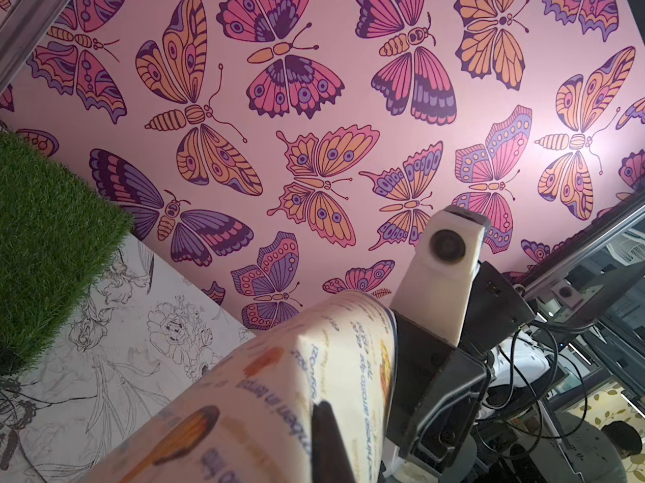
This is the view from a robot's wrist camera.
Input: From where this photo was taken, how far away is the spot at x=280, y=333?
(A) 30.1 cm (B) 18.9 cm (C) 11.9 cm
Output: C
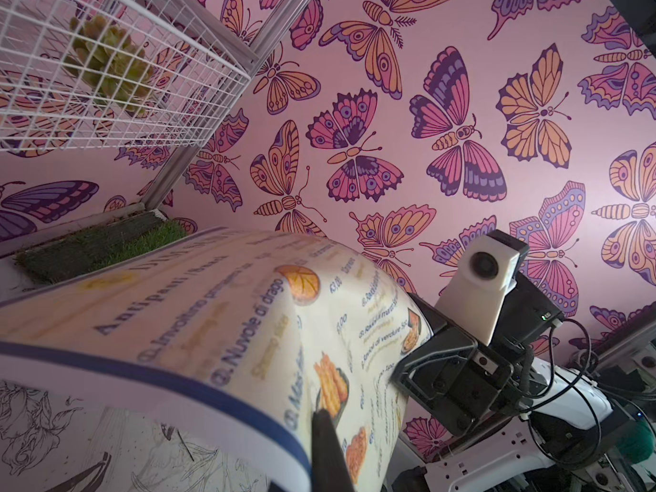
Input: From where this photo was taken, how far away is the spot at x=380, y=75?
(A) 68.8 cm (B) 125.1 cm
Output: A
